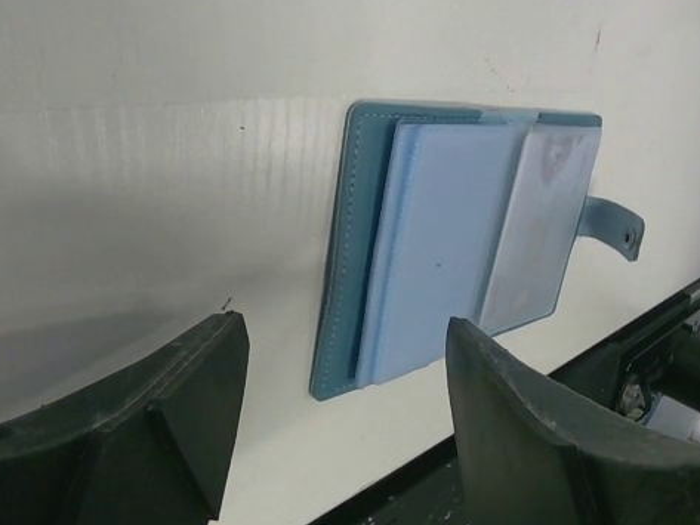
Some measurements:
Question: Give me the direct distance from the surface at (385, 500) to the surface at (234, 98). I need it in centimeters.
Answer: 20.5

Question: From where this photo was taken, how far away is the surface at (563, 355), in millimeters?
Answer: 354

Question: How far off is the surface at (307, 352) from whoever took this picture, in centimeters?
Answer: 19.4

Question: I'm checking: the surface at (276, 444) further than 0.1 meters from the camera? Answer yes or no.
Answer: yes

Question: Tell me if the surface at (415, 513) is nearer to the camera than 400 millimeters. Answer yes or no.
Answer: yes

